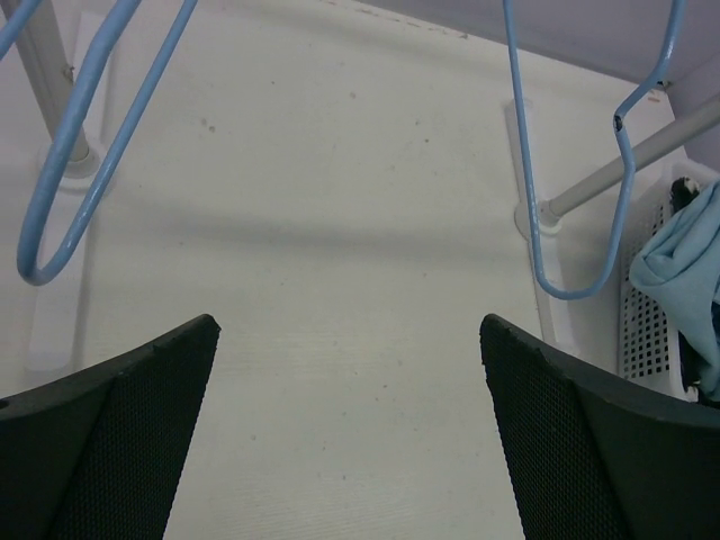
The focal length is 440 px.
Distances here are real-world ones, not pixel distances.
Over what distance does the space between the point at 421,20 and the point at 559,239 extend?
36.8 cm

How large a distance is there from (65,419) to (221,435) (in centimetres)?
33.0

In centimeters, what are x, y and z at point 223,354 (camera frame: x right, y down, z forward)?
(-13.0, 7.3, 39.5)

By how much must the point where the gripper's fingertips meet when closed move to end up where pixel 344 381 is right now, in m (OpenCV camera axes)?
(-0.014, 0.081, 0.279)

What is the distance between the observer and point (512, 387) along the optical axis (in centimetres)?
11.7

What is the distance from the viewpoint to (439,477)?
0.43 meters

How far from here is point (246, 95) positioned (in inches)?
19.08

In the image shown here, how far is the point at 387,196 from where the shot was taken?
1.678 feet

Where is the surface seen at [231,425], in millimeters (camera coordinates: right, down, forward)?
(-118, 132, 380)

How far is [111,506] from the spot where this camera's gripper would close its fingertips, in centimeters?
7.8

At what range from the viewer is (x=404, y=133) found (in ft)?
1.80

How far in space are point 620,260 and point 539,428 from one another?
59.4 cm

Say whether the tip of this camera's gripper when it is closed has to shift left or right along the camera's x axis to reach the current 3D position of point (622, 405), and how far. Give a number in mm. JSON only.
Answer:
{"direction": "right", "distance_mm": 51}

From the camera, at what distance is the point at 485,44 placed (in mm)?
661

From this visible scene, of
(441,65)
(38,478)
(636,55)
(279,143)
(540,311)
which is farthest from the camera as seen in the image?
(636,55)

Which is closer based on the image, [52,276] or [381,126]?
[52,276]

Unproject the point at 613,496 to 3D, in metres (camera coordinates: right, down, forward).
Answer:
(0.040, 0.037, 0.071)

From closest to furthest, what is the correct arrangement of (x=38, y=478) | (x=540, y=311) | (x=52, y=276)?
(x=38, y=478)
(x=52, y=276)
(x=540, y=311)

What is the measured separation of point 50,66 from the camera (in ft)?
0.88

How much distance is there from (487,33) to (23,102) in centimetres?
61.1

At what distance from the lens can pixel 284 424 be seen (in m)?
0.40

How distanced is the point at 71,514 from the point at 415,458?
0.39 meters

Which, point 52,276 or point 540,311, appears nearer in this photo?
point 52,276

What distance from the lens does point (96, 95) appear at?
42.0 cm

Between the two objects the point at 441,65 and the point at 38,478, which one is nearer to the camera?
the point at 38,478

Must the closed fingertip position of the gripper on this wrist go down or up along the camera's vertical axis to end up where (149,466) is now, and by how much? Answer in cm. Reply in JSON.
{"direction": "down", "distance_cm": 2.1}

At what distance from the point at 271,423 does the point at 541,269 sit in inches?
14.31
